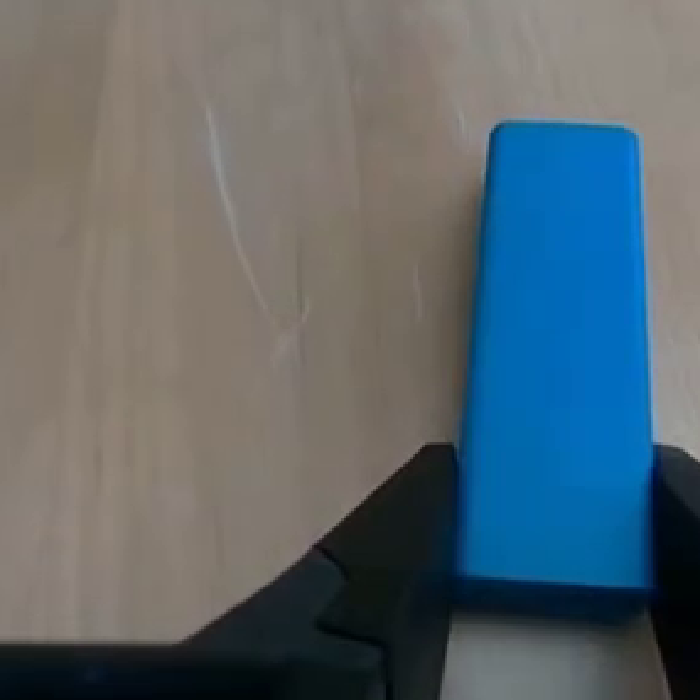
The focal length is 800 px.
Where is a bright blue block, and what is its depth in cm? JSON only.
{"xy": [556, 423], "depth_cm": 9.9}
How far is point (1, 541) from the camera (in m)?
0.10
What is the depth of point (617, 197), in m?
0.12
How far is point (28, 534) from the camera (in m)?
0.11
